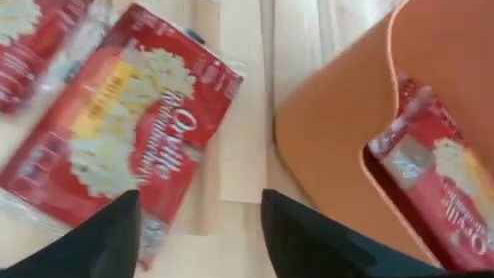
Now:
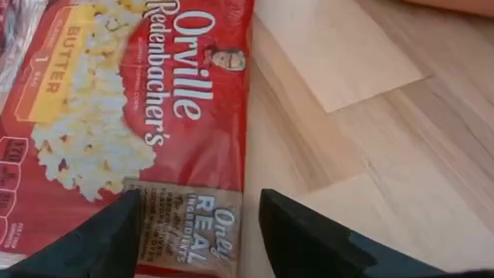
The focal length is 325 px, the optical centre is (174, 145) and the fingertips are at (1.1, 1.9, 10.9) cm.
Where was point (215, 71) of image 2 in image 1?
[184, 157]
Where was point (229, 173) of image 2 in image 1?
[167, 213]
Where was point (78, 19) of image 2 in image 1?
[121, 73]
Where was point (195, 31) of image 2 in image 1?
[183, 126]
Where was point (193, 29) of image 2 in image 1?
[183, 124]
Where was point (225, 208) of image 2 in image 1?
[161, 230]
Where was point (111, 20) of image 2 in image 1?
[141, 88]
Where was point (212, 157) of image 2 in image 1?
[164, 202]
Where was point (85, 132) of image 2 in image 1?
[103, 156]
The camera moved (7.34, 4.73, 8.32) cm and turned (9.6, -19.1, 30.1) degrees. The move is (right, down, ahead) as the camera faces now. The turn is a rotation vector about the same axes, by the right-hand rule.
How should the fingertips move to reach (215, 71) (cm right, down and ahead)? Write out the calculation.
In image 1: (184, 157)
Lens distortion: small
Corrected for the turn = (184, 157) rotated by (-9.6, 19.1, -30.1) degrees = (314, 176)
Disparity in y = 176 − 71 = 105 px
Pixels from centre = 176 − 145 = 31 px
Depth = (focal length × move down − pixels from centre × move ahead) ÷ disparity = (325 × 4.73 − 31 × 8.32) ÷ 105 = (1537.25 − 257.92) ÷ 105 = 1279.33 ÷ 105 = 12.2 cm
Right of the camera = (x − centre x) × depth ÷ focal length = (215 − 174) × 12.2 ÷ 325 = 1.5 cm
Down from the camera = (y − centre y) × depth ÷ focal length = (71 − 145) × 12.2 ÷ 325 = -2.8 cm
From the fingertips = (right, down, depth) − fingertips = (1.5, -2.8, 12.2) − (1.1, 1.9, 10.9) = (0.4, -4.7, 1.3) cm
Between the fingers? no
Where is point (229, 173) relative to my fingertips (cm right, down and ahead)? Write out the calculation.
In image 1: (167, 213)
Lens distortion: small
Corrected for the turn = (167, 213) rotated by (-9.6, 19.1, -30.1) degrees = (332, 241)
Disparity in x = 332 − 229 = 103 px
Pixels from centre = 332 − 174 = 158 px
Depth = (focal length × move right − pixels from centre × move ahead) ÷ disparity = (325 × 7.34 − 158 × 8.32) ÷ 103 = (2385.5 − 1314.56) ÷ 103 = 1070.94 ÷ 103 = 10.4 cm
Right of the camera = (x − centre x) × depth ÷ focal length = (229 − 174) × 10.4 ÷ 325 = 1.8 cm
Down from the camera = (y − centre y) × depth ÷ focal length = (173 − 145) × 10.4 ÷ 325 = 0.9 cm
From the fingertips = (right, down, depth) − fingertips = (1.8, 0.9, 10.4) − (1.1, 1.9, 10.9) = (0.7, -1.0, -0.5) cm
Between the fingers? maybe
